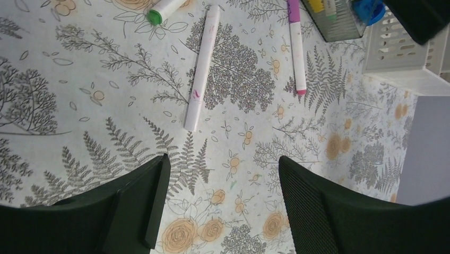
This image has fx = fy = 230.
Would a left-to-right scan of this photo reach the purple marker seen at (294, 47) before the white pen seen at (213, 15)? -> No.
Were the purple marker seen at (294, 47) swapped with the white pen seen at (213, 15), would the purple marker seen at (294, 47) move toward the left side of the frame? -> Yes.
